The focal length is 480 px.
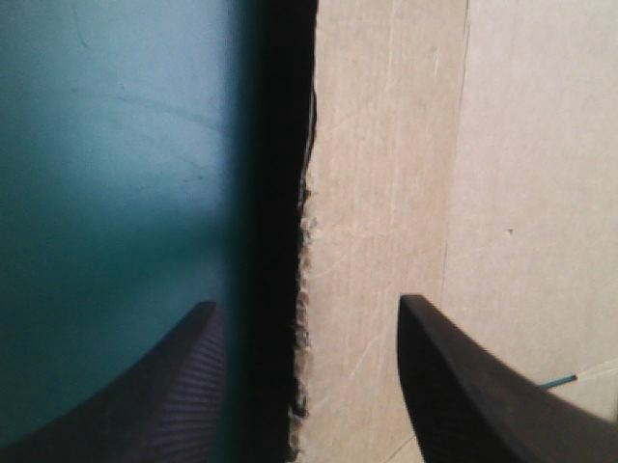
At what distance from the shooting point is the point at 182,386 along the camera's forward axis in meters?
0.09

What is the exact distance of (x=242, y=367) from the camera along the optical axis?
17.7 cm

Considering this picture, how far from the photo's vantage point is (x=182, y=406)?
0.09 m

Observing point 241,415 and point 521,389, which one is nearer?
point 521,389

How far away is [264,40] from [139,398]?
122 mm

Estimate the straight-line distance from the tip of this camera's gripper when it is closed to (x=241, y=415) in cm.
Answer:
8.0

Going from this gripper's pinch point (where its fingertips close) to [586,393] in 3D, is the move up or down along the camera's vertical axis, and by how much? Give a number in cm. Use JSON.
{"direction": "down", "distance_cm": 8.3}

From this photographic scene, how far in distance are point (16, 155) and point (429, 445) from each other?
12.8 cm

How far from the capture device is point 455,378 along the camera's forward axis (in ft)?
0.26

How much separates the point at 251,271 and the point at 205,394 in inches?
2.92

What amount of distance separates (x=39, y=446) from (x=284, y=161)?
122 millimetres

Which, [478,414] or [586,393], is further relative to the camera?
[586,393]

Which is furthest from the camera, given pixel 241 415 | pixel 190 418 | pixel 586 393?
pixel 586 393

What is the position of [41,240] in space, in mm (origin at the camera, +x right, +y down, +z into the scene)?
(-77, 10, 141)

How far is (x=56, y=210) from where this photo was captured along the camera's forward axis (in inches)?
5.57

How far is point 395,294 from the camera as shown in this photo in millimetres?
193

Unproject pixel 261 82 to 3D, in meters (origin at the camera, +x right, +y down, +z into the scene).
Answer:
(-0.015, -0.043, 0.163)

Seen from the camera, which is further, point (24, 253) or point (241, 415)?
point (241, 415)

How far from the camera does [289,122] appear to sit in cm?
16.9

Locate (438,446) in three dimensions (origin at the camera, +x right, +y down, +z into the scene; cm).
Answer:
(2.5, 4.5, 9.1)

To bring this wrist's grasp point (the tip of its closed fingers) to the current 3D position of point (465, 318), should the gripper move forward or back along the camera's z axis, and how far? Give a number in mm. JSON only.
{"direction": "forward", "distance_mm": 116}

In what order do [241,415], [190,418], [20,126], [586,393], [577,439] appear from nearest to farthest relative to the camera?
1. [577,439]
2. [190,418]
3. [20,126]
4. [241,415]
5. [586,393]

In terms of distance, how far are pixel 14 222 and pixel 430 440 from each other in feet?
0.40

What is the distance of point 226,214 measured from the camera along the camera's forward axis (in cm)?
16.5

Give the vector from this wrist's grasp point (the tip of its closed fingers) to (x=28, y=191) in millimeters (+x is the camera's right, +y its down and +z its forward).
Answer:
(-81, -36, 17)

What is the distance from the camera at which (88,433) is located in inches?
2.59

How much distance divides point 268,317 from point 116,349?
0.05 metres
